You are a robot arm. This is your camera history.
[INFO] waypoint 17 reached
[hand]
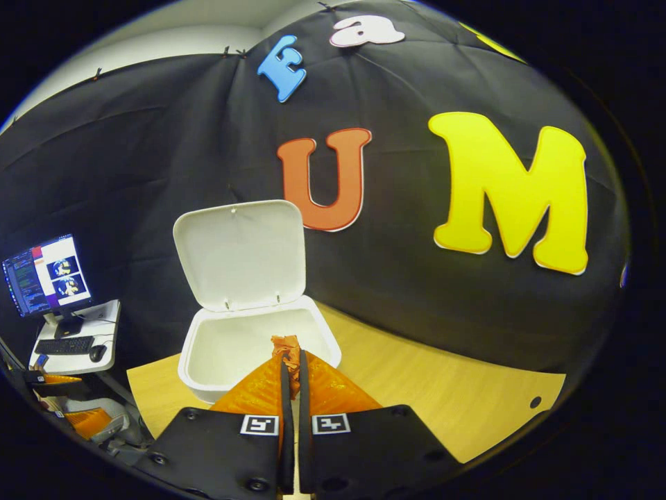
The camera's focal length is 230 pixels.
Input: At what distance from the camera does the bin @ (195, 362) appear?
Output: 8.9 inches
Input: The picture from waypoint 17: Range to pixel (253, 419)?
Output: 2.2 inches
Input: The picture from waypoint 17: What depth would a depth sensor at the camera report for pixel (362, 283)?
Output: 22.8 inches
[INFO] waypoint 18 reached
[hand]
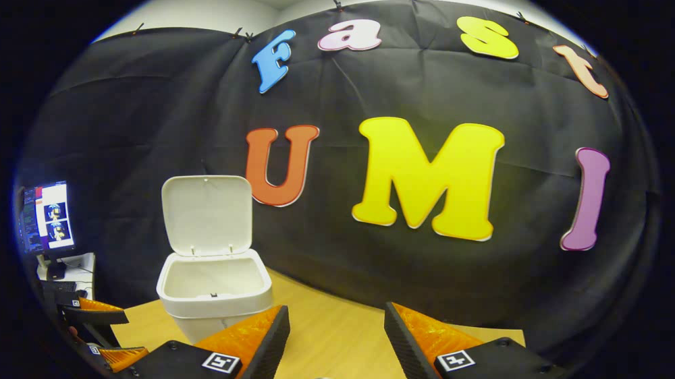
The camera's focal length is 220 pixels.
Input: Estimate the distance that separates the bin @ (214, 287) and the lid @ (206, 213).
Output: 8.4 inches
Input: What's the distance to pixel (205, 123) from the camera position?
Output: 36.0 inches
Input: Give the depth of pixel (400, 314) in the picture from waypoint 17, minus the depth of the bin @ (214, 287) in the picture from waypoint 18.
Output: 4.9 inches
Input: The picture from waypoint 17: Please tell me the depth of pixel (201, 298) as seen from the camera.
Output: 12.3 inches
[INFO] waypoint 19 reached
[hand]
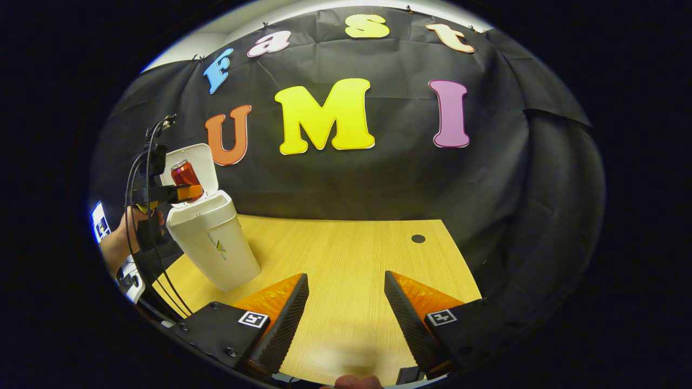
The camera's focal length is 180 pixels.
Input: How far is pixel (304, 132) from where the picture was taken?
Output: 22.5 inches
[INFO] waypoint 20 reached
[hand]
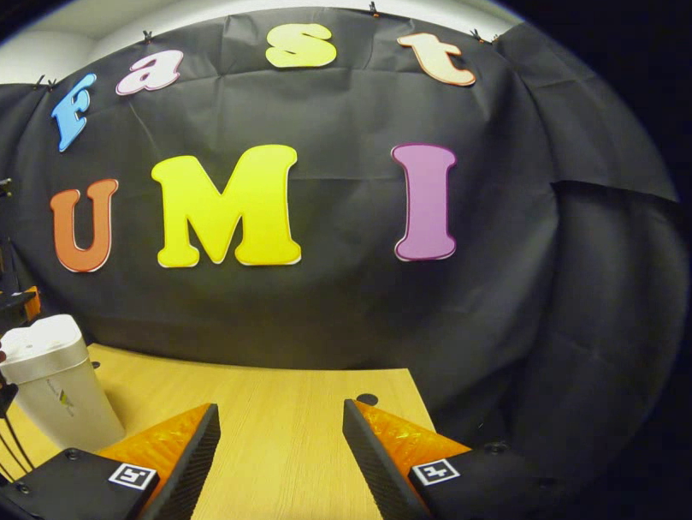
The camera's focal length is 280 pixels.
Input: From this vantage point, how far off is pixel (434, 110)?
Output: 23.1 inches
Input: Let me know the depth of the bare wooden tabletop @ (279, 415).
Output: 19.7 inches
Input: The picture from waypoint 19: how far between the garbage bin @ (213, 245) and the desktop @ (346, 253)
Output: 16.4 inches
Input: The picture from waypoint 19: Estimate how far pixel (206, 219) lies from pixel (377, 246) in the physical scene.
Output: 21.1 inches
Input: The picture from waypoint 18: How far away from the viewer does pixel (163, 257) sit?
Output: 27.7 inches
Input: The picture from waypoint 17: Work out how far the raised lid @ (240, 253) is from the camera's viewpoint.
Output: 12.4 inches
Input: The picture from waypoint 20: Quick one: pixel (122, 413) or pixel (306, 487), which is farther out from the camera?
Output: pixel (122, 413)
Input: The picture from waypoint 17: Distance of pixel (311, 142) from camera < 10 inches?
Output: no
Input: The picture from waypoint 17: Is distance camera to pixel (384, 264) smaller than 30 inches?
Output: yes
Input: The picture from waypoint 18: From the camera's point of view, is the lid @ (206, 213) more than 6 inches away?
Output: yes
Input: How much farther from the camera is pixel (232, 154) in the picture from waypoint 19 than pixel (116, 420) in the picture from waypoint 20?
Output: 13.5 inches
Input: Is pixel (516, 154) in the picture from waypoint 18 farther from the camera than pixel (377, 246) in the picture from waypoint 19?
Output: no
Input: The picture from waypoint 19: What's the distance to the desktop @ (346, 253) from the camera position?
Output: 21.9 inches
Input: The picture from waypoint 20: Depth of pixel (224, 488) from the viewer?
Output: 10.5 inches
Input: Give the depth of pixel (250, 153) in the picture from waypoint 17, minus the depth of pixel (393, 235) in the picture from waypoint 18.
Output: 9.7 inches
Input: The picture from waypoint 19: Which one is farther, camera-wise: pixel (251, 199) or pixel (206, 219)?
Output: pixel (251, 199)
